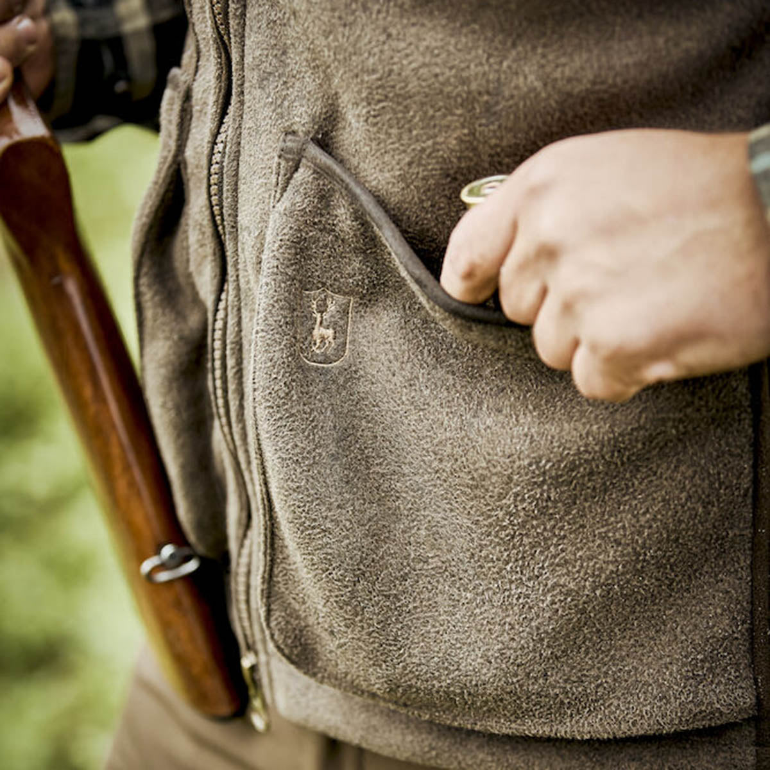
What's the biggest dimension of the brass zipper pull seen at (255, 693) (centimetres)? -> 3.7 cm
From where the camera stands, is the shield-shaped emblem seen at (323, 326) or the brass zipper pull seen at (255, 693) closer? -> the shield-shaped emblem
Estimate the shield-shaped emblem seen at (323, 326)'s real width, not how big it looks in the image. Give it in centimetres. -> 1.8 cm
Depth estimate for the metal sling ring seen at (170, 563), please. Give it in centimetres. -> 55.6 cm
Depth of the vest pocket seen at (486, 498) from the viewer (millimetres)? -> 406 mm
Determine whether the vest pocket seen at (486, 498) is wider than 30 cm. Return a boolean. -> false
